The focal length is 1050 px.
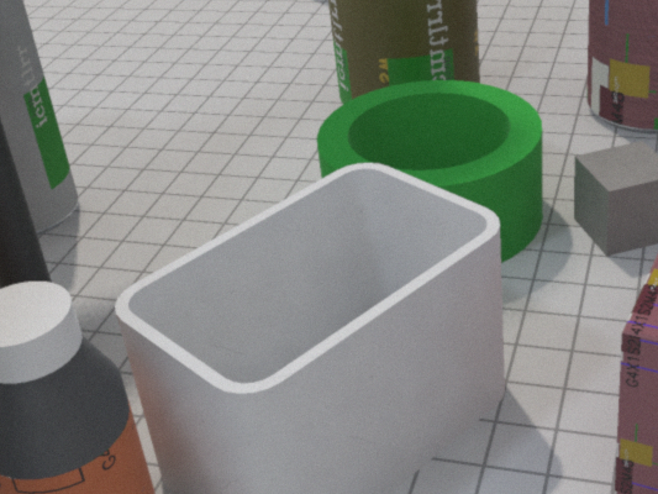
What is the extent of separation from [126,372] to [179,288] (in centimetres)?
8.9

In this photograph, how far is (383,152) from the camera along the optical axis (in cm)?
52.9

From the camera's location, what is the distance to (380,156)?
20.83 inches

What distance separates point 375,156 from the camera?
1.728 ft

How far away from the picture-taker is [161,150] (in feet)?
1.979

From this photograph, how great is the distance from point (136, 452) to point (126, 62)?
0.435 m

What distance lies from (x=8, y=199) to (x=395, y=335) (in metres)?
0.183

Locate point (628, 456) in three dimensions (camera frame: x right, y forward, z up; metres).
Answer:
(0.097, 0.339, -0.068)

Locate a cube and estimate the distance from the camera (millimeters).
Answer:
[625, 196], 454 millimeters

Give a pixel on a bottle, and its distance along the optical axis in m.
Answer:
(61, 442), 0.303 m

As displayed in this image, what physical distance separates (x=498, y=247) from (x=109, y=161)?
301 mm

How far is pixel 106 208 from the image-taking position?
55.6 cm

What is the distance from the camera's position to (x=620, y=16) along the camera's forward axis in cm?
52.6

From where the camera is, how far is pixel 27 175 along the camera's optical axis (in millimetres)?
519

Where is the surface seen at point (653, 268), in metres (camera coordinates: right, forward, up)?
(0.105, 0.337, -0.007)

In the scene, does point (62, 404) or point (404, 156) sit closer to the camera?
point (62, 404)

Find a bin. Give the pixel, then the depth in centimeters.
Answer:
(343,393), 33.1 centimeters

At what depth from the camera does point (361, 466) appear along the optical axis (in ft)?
1.154
